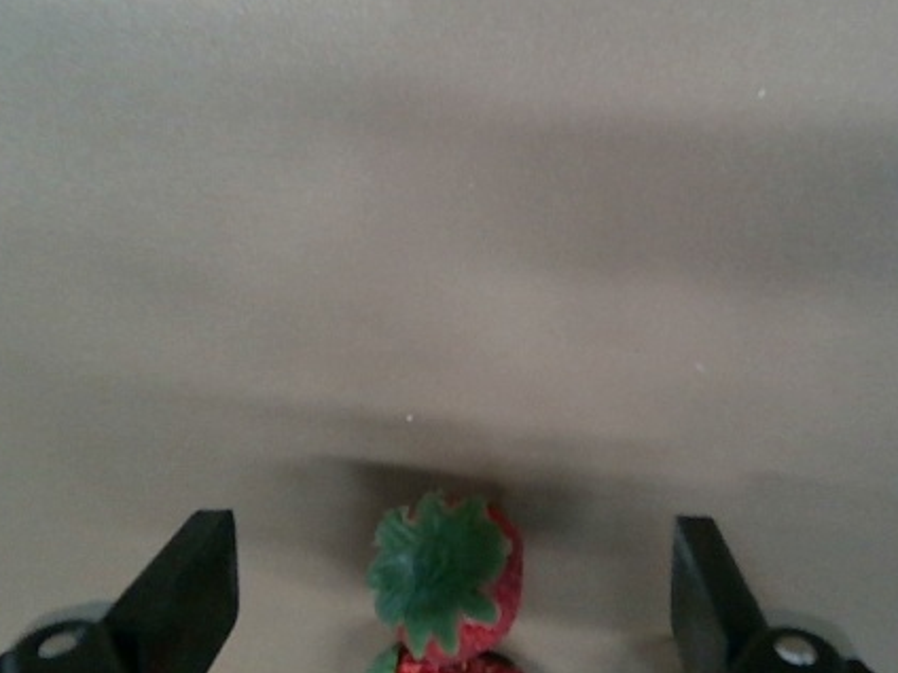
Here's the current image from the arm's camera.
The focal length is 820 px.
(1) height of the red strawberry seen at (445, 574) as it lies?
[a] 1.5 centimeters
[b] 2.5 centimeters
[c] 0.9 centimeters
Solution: b
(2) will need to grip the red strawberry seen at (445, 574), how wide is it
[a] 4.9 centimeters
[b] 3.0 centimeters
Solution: b
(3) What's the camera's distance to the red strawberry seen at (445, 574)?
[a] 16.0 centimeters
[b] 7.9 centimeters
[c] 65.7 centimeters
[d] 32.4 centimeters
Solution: a
